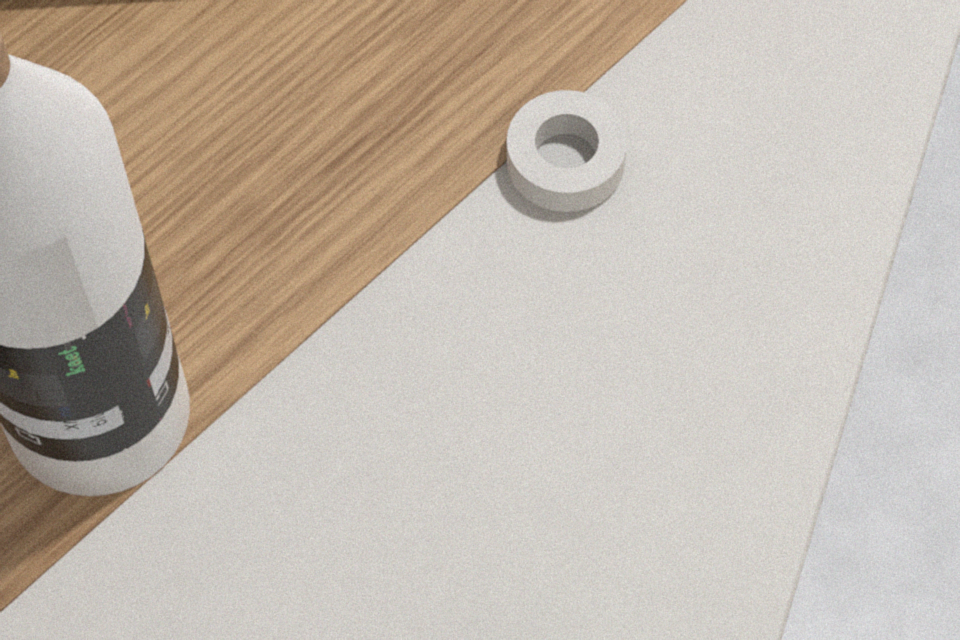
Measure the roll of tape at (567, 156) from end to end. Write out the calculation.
Physical size ≈ 6.3 cm
Edge pixels: (567, 90), (567, 211)
Size in pixels = 211 - 90 = 121 px
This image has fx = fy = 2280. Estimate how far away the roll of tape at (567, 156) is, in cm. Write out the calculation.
Distance from the camera = focal length × physical size / size in pixels = 2280 × 6.3 / 121 = 118.7 cm
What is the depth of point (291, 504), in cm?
107.5
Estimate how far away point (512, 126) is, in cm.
114.4
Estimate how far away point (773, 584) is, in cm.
105.4
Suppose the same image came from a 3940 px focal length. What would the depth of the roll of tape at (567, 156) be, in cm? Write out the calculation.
Distance from the camera = focal length × physical size / size in pixels = 3940 × 6.3 / 121 = 205.1 cm
